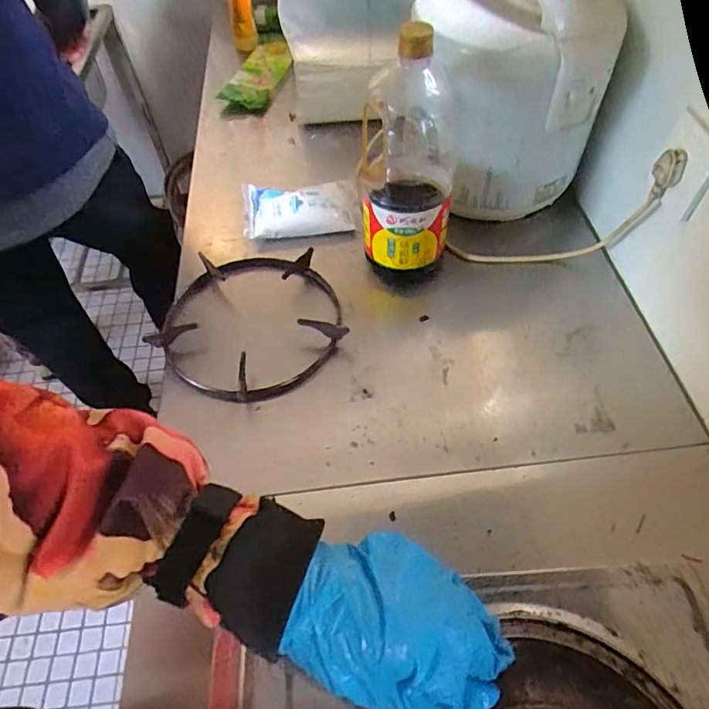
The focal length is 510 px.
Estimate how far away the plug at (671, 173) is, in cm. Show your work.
Endpoints: (675, 148), (658, 198)
Physical size ≈ 5.8 cm
Apparent size = √((675 − 658)² + (198 − 148)²) = 53 px
Distance = focal length × physical size ÷ apparent size = 510 × 5.8 ÷ 53 = 55.8 cm
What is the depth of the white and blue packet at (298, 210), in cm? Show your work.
Endpoints: (245, 213), (355, 209)
Physical size ≈ 16.6 cm
Apparent size = √((355 − 245)² + (213 − 209)²) = 110 px
Distance = focal length × physical size ÷ apparent size = 510 × 16.6 ÷ 110 = 77.0 cm
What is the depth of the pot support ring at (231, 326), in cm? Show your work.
Endpoints: (142, 339), (340, 339)
Physical size ≈ 25.3 cm
Apparent size = 340 − 142 = 198 px
Distance = focal length × physical size ÷ apparent size = 510 × 25.3 ÷ 198 = 65.2 cm
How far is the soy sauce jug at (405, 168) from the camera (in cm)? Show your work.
Endpoints: (423, 21), (396, 283)
Physical size ≈ 31.6 cm
Apparent size = √((423 − 396)² + (283 − 21)²) = 263 px
Distance = focal length × physical size ÷ apparent size = 510 × 31.6 ÷ 263 = 61.3 cm
